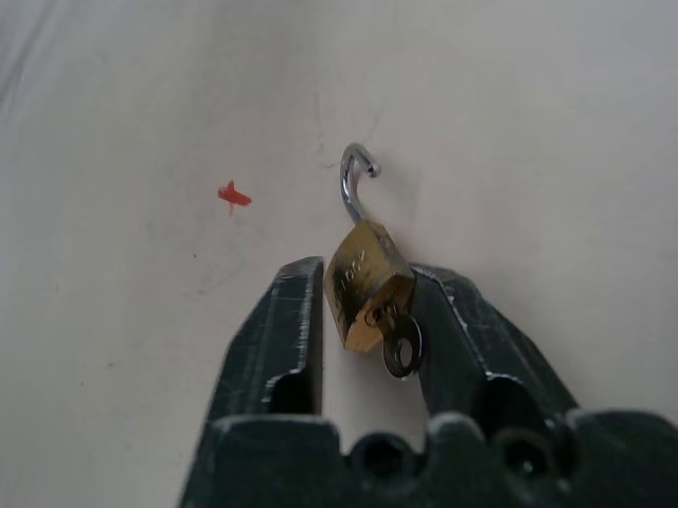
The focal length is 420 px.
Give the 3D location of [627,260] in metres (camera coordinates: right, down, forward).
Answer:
(0.060, 0.003, 0.086)

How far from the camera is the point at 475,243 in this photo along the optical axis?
3.93 inches

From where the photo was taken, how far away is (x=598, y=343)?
0.08 meters

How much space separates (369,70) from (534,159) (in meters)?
0.06

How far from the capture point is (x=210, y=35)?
173 millimetres

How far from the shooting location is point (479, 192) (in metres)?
0.10

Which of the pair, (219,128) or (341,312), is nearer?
(341,312)

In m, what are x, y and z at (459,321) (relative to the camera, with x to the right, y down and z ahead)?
(0.022, 0.013, 0.074)

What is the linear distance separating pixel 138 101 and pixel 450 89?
0.14 meters

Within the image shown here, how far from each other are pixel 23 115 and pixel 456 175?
0.25 m

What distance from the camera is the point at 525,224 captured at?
0.10m

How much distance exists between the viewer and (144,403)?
0.14 meters

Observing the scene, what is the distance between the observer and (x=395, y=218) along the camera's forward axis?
0.11m

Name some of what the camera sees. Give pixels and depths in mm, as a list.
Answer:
- key (400, 347): 95 mm
- shackle (352, 182): 121 mm
- padlock (362, 285): 95 mm

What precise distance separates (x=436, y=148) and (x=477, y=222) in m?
0.02

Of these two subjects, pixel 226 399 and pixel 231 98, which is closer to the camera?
pixel 226 399

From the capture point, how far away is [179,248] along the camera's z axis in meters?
0.15

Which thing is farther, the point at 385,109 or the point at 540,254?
the point at 385,109
